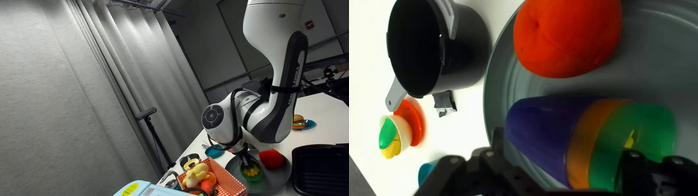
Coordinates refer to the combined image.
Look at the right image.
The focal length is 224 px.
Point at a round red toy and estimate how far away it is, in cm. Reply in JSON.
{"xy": [566, 36], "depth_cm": 14.4}
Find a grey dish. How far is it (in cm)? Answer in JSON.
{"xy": [652, 76], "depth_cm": 18.0}
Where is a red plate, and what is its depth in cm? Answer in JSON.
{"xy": [415, 119], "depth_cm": 41.8}
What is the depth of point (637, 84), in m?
0.189
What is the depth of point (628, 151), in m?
0.124
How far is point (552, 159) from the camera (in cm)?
16.1
